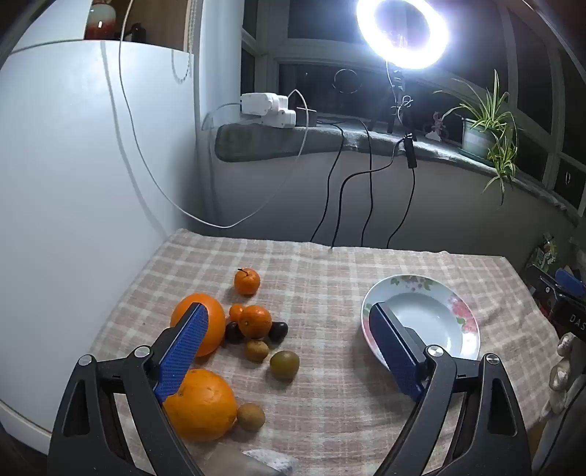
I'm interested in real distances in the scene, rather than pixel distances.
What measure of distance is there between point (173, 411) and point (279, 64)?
1.357 metres

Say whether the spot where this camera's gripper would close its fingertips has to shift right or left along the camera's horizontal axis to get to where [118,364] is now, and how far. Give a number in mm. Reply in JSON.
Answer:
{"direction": "left", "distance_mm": 62}

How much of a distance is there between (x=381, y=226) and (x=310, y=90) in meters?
0.911

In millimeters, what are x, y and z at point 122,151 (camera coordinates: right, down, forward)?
(-250, -138, 252)

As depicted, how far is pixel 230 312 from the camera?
10.39 inches

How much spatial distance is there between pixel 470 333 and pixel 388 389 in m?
0.140

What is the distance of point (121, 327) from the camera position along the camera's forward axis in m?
0.232

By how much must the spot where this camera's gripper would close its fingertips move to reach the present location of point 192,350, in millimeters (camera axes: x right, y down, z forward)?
(-44, 14, -43)

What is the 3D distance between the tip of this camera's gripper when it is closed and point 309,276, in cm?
21.7

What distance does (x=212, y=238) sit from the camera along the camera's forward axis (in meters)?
0.418

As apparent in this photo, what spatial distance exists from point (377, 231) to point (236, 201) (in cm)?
36.1

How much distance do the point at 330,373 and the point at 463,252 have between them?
586 millimetres

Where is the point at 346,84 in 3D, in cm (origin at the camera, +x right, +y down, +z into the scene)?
(30.7, -83.6, 95.1)

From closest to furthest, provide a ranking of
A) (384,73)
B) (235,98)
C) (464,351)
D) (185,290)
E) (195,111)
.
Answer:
(464,351)
(185,290)
(195,111)
(235,98)
(384,73)

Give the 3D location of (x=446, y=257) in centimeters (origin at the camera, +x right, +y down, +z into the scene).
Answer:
(32.3, 3.1, 38.1)

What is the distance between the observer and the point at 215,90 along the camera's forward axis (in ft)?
1.556

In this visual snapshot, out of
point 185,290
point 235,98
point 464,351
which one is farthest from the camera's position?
point 235,98

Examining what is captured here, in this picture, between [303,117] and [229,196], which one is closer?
[303,117]

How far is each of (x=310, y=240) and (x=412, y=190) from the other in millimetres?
282

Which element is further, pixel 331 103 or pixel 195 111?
pixel 331 103

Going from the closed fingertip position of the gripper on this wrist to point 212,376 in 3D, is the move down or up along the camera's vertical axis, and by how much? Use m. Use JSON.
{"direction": "down", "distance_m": 0.083}

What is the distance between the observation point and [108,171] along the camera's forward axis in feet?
0.758

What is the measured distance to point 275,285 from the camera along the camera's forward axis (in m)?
0.325

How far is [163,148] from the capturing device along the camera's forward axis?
356 millimetres

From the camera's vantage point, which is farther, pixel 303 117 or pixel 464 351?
pixel 303 117

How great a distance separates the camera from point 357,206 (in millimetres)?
510

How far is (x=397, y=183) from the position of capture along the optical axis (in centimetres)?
46.5
